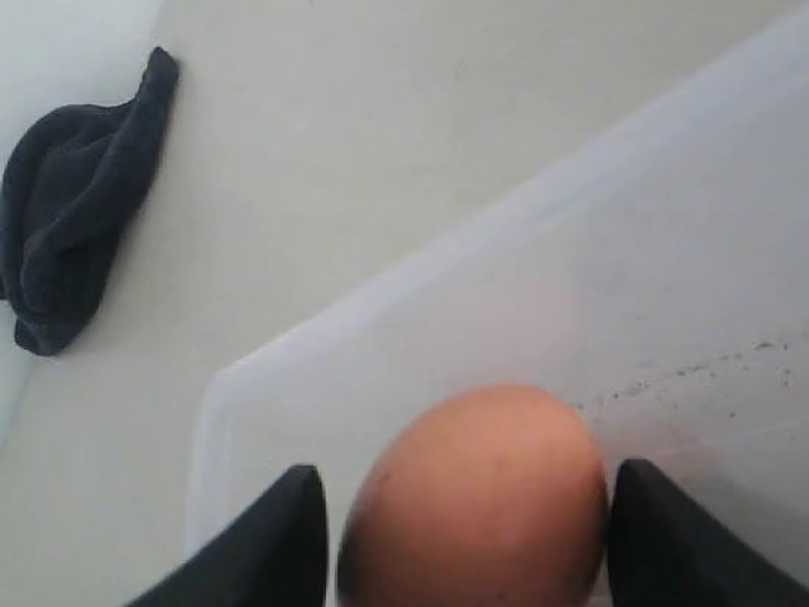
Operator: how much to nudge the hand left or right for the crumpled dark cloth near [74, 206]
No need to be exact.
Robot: Probably 22cm to the left.
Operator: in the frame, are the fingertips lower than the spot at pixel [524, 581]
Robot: No.
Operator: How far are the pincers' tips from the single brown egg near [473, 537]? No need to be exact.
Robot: About 2cm.
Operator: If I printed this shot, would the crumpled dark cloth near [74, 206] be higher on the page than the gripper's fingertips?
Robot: Yes.
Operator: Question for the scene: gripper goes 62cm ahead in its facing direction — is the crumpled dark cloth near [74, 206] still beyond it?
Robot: no
